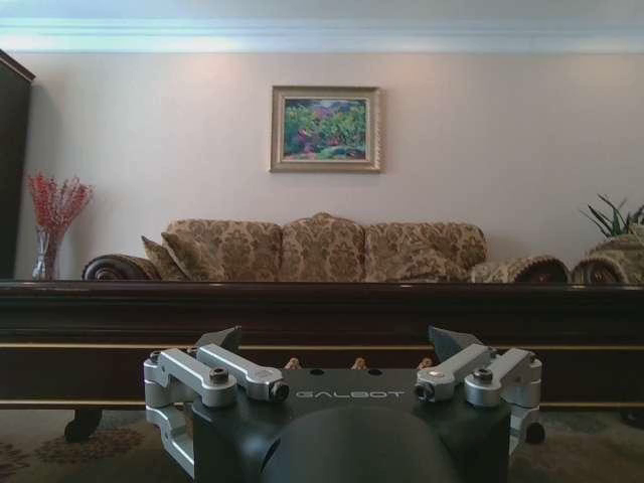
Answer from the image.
Camera-to-spot at pixel <190, 58> range in m? No need to be exact. Reply in plain English.
The spot at pixel <190, 58> sits about 3.0 meters away.
distance the spot at pixel <168, 295> and the spot at pixel <140, 464>
(in m) No need to be exact. Reply in plain English.
Straight line: 0.8 meters.
Depth to the spot at pixel <168, 295>, please. (in m) No need to be exact. Reply in plain English.
Around 0.6 meters.
How far does the spot at pixel <289, 174> lie from the point of view of this shot in m? No need to be exact. Reply in plain English.
Roughly 2.8 meters.
distance from the spot at pixel <190, 58> to the spot at pixel <357, 107> in m? No need to be exact. Reply in plain English.
1.3 meters or so.
Need the closer of the spot at pixel <140, 464> and the spot at pixel <274, 161> to the camera. Reply in plain English.
The spot at pixel <140, 464> is nearer.
the depth at the spot at pixel <258, 109> in m? No need to be exact. Reply in plain English.
2.9 meters.
